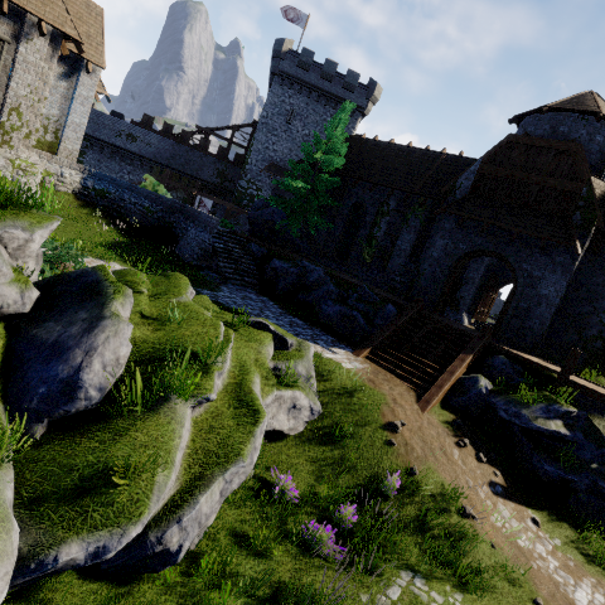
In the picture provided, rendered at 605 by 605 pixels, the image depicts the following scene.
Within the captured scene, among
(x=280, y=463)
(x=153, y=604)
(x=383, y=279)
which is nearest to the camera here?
(x=153, y=604)

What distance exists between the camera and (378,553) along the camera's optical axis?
7.77 metres

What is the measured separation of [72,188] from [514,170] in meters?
22.0

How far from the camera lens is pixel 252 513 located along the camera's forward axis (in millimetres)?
7992

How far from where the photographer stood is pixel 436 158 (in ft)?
80.3

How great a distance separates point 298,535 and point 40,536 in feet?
14.8

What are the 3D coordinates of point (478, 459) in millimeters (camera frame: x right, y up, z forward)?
(5301, -4699, 12087)

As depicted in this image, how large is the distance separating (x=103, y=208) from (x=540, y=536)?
920 inches

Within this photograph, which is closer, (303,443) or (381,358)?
(303,443)

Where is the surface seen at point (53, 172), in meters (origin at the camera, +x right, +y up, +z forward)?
(-12.57, 6.64, 20.63)

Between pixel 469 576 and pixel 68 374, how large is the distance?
8.51 metres

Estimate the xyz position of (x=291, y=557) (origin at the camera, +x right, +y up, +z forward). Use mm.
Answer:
(-182, -4578, 7355)

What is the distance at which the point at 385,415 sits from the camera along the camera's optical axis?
11.7m

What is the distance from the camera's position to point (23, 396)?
6.16m

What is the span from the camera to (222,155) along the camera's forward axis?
146 ft

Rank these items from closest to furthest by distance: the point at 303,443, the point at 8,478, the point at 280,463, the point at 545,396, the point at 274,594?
1. the point at 8,478
2. the point at 274,594
3. the point at 280,463
4. the point at 303,443
5. the point at 545,396

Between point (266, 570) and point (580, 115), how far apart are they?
2366 cm

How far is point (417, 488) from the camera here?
1009 cm

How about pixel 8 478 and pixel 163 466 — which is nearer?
pixel 8 478

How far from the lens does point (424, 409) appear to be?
1261 cm

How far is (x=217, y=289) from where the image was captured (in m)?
17.0

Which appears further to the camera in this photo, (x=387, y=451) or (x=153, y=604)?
(x=387, y=451)

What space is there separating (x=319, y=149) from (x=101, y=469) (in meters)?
22.5
